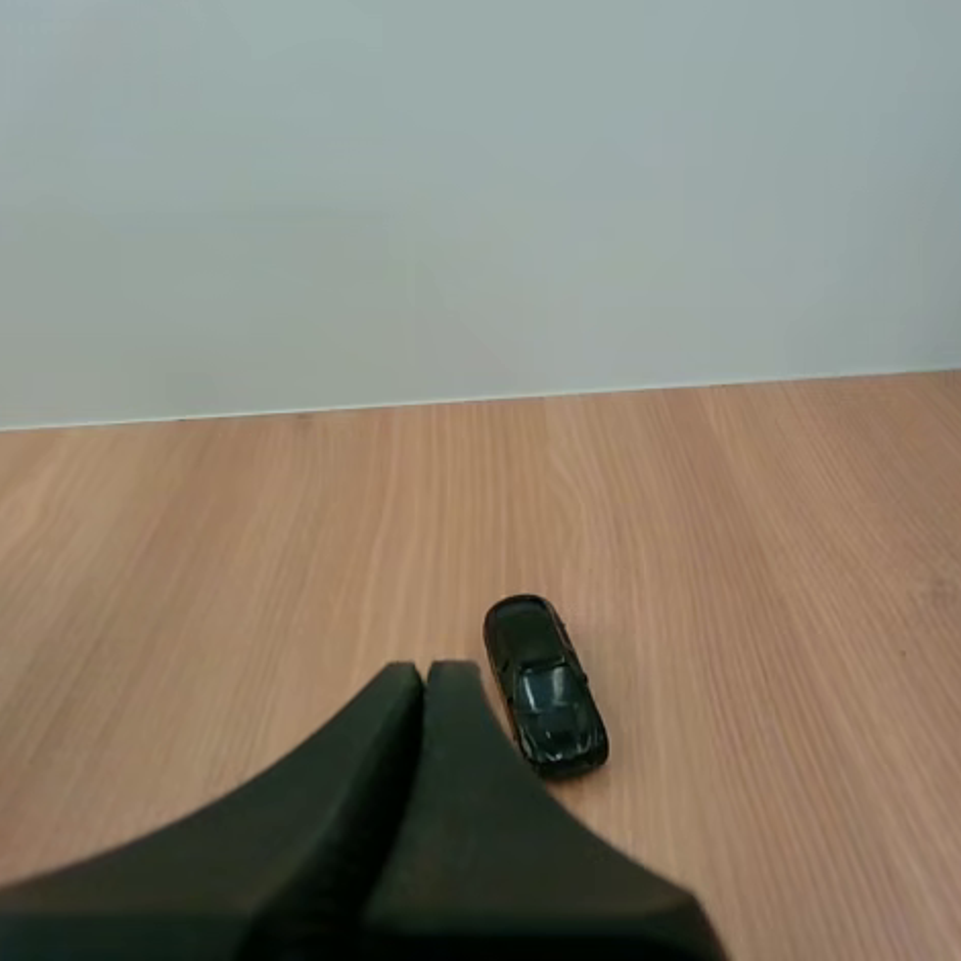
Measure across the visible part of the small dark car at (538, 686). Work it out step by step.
Physical size ≈ 2.7 cm
Edges: (504, 698), (584, 672)
Size in the image = √((584 - 504)² + (698 - 672)²) = 84 px
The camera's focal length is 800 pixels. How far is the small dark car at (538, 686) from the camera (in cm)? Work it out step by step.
Depth = focal length × physical size / size in the image = 800 × 2.7 / 84 = 25.7 cm
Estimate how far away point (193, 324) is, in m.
0.408
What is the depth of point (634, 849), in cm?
22.5
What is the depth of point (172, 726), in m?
0.270
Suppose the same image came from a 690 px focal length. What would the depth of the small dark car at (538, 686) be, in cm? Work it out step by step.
Depth = focal length × physical size / size in the image = 690 × 2.7 / 84 = 22.2 cm
